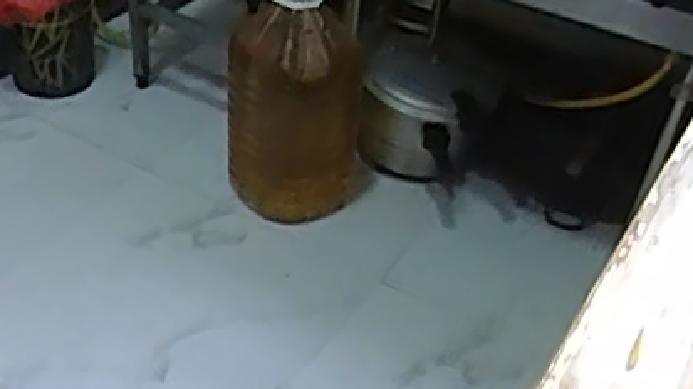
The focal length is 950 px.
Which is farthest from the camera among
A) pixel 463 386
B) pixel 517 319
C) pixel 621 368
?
pixel 517 319

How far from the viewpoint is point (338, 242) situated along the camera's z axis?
167.1 centimetres

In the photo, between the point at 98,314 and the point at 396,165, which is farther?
the point at 396,165

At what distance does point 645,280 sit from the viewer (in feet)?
2.315

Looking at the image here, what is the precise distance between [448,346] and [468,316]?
64 mm

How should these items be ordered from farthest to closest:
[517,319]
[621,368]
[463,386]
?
1. [517,319]
2. [463,386]
3. [621,368]

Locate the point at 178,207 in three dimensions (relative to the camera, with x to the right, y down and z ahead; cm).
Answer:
(-31.4, 2.3, 174.8)

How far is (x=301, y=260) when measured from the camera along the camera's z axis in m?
1.643

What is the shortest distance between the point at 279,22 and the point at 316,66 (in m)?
0.098

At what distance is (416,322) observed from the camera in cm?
159.2

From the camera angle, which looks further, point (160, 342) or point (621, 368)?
point (160, 342)

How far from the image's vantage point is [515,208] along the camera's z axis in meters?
1.778

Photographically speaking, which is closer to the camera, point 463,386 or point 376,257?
point 463,386

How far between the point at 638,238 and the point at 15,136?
1418 millimetres

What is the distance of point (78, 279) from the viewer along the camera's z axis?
1.611m

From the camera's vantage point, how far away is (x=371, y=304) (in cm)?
160.9

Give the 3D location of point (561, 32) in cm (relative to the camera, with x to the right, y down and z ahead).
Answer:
(41.7, -31.7, 191.0)

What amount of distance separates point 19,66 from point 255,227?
25.54 inches

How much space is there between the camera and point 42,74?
1909mm

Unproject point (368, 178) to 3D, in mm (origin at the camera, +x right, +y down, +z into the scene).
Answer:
(40, -30, 1821)

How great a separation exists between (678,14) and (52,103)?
119.5cm

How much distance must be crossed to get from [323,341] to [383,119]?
1.453ft

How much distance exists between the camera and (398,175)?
5.932ft
